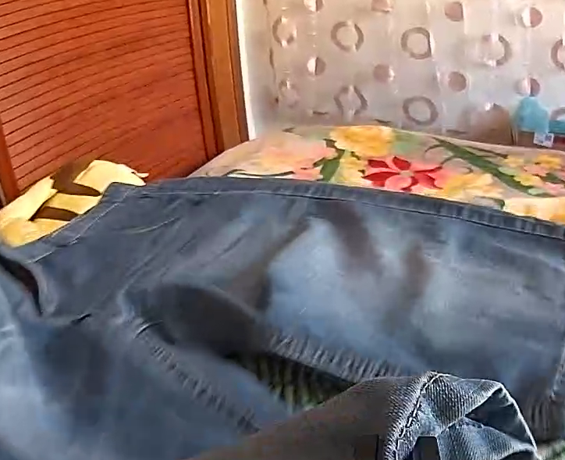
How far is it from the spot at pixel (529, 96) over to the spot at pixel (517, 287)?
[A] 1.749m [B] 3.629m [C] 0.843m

A

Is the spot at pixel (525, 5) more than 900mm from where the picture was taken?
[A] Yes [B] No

A

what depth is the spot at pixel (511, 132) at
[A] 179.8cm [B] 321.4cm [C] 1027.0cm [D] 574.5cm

A

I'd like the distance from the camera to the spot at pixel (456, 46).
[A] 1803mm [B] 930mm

A

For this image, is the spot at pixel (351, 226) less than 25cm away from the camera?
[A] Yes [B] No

B

